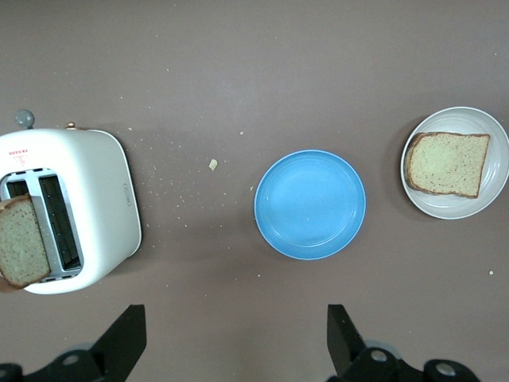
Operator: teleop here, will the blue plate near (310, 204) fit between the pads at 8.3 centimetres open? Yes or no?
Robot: No
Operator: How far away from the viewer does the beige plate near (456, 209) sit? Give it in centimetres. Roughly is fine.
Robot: 56 centimetres
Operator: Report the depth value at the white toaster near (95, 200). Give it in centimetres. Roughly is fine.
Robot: 42 centimetres
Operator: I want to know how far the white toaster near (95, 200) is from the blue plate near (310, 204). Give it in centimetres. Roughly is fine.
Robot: 35 centimetres
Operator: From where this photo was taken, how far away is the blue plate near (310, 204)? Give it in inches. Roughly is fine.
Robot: 22 inches
